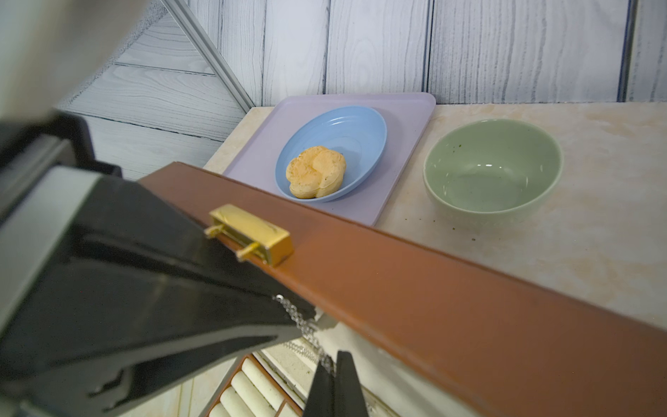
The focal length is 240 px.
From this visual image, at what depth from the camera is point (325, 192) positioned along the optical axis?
0.34 metres

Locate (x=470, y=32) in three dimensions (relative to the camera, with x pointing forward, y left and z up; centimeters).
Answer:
(32.0, -17.6, 21.0)

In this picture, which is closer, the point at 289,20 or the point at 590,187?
the point at 590,187

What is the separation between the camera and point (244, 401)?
192 mm

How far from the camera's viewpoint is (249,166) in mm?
493

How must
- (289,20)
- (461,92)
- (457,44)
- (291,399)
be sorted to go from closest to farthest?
(291,399), (457,44), (461,92), (289,20)

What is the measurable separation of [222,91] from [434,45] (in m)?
0.51

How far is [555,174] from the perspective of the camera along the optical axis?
0.21 m

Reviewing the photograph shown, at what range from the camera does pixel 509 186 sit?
0.26 meters

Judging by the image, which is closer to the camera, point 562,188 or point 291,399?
point 291,399

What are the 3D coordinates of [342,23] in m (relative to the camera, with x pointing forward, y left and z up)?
(0.396, -0.014, 0.275)

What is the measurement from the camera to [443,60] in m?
0.36

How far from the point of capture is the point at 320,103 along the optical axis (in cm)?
50.6

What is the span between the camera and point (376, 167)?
0.35 meters

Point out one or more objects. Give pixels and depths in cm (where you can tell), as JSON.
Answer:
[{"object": "thin silvery metal jewelry chain", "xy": [308, 333]}, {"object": "pale green bowl", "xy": [492, 169], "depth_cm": 27.1}, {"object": "gold clasp", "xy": [251, 232]}, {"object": "golden pastry", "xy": [315, 172], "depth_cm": 34.3}]

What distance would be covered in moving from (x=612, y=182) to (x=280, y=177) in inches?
15.73

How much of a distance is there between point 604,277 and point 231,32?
0.68 m

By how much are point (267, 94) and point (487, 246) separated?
572 mm
